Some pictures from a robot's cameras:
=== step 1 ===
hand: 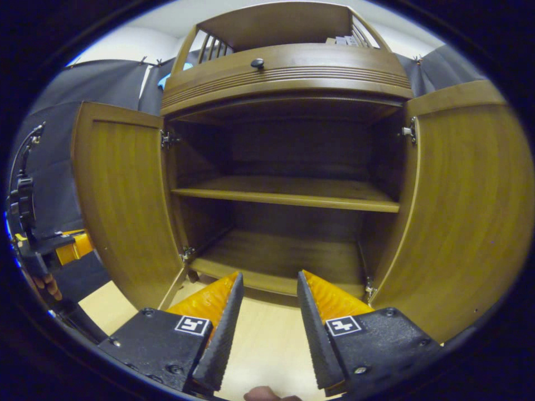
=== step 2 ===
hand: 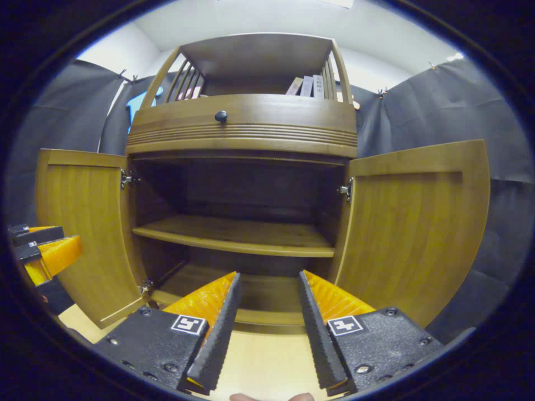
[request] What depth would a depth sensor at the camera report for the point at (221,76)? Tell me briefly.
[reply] Roughly 665 mm.
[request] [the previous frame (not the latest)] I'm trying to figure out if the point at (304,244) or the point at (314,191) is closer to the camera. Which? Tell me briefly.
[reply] The closer one is the point at (314,191).
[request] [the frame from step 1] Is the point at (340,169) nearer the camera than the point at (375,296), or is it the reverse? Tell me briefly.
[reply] The point at (375,296), by the look of it.
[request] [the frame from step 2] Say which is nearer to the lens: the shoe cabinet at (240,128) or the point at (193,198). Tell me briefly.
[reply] the shoe cabinet at (240,128)
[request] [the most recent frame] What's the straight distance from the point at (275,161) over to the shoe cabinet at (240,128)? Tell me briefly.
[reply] The distance is about 109 mm.
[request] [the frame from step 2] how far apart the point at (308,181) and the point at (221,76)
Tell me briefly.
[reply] Looks like 732 mm.
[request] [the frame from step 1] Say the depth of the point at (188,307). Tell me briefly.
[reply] Looks like 83 mm.
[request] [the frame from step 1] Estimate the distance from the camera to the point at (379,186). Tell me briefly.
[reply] Close to 426 mm.
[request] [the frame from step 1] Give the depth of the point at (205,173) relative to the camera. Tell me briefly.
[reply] 541 mm from the camera.
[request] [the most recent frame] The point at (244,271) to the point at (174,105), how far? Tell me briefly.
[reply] Somewhere around 738 mm.
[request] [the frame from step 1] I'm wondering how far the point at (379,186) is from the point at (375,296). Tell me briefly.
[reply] ~335 mm
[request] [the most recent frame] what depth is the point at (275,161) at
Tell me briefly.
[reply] That's 372 mm.
